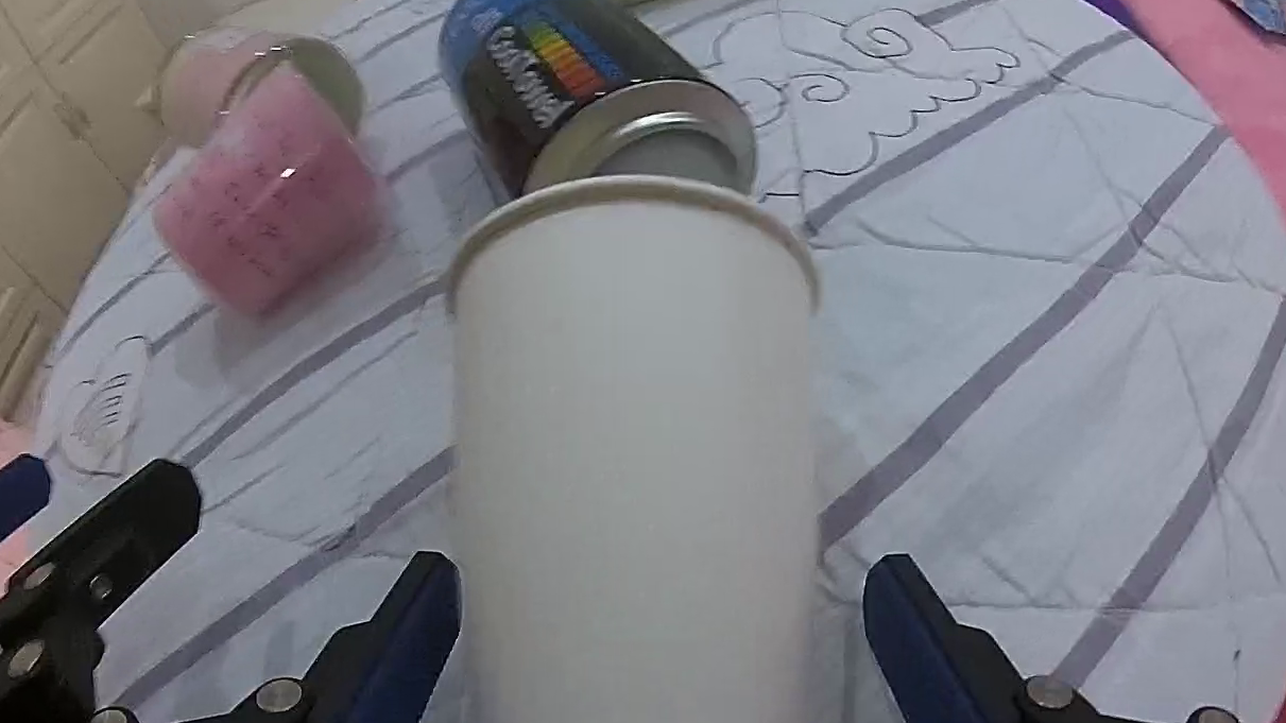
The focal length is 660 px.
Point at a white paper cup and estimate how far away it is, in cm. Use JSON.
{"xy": [632, 383], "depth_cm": 9.0}
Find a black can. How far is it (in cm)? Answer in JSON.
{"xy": [567, 86], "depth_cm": 13.5}
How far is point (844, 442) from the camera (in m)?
0.14
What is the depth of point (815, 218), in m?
0.18
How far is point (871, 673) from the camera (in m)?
0.11
